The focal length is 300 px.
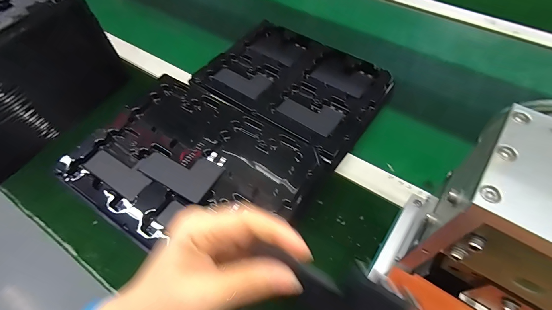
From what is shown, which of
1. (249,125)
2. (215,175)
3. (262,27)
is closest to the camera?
(215,175)

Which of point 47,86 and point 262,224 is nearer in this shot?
point 262,224

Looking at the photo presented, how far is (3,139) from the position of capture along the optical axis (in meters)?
0.447

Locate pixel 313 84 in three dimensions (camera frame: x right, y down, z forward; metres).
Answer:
(0.063, -0.118, 0.503)

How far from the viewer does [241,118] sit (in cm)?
41.8

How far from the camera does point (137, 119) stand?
1.445 ft

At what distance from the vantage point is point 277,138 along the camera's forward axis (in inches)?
15.70

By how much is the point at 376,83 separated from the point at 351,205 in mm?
215

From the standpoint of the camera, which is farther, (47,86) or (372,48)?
(372,48)

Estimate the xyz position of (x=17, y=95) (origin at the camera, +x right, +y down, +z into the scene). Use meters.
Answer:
(-0.376, -0.086, 0.442)

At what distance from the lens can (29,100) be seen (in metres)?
0.456

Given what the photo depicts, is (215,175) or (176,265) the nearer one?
(176,265)

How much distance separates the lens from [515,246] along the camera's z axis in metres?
0.165

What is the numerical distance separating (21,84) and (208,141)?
292mm

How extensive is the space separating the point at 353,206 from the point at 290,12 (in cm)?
46.0

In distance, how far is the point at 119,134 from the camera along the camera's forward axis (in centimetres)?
42.4

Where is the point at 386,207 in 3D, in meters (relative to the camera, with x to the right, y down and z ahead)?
(0.150, 0.072, 0.404)

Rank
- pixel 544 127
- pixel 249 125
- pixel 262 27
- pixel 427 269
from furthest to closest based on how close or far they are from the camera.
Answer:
pixel 262 27, pixel 249 125, pixel 427 269, pixel 544 127

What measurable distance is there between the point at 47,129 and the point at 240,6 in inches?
17.92

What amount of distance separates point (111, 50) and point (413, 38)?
1.875ft

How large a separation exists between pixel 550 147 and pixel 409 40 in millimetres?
508

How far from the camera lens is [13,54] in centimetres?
41.4

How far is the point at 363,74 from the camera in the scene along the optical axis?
50.9 cm
